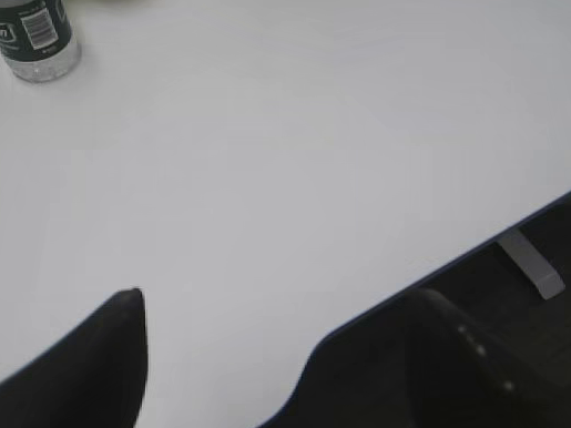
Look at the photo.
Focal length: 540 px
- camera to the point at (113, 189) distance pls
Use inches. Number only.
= 15.5
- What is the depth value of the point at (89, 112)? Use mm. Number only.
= 428
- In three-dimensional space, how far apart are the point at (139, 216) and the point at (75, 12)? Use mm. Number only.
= 230
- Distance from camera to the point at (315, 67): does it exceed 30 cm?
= yes
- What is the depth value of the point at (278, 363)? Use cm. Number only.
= 33.8
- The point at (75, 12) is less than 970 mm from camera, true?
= yes
